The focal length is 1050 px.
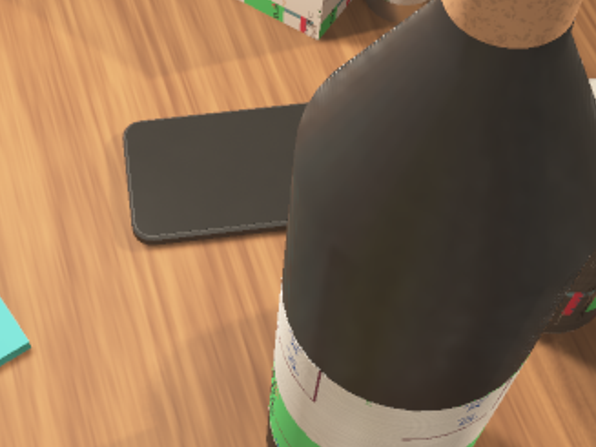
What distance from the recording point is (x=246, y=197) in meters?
0.550

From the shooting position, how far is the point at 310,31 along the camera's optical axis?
0.615m

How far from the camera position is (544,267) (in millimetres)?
272

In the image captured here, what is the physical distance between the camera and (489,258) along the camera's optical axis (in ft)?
0.870

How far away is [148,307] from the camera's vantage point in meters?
0.522

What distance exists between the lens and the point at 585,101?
26.2 centimetres

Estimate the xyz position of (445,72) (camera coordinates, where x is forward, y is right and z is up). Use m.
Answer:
(0.244, 0.033, 0.034)

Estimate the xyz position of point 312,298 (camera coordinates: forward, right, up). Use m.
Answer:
(0.313, 0.004, -0.022)

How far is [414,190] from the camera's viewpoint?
0.849 feet

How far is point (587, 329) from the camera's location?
0.531 metres

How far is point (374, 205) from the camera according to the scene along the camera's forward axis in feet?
0.874
